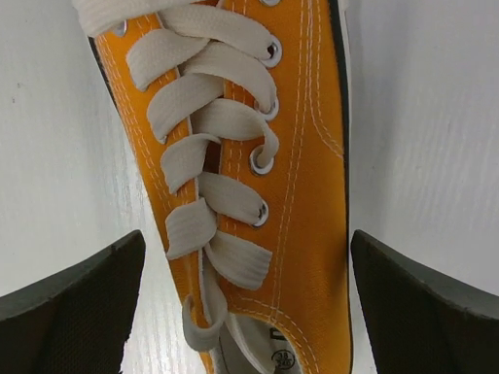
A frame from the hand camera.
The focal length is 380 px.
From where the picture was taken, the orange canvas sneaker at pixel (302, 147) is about 12 cm away.
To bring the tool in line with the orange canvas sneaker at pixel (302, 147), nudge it right.
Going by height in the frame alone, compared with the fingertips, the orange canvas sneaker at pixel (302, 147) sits higher.
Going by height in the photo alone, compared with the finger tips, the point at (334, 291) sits lower.
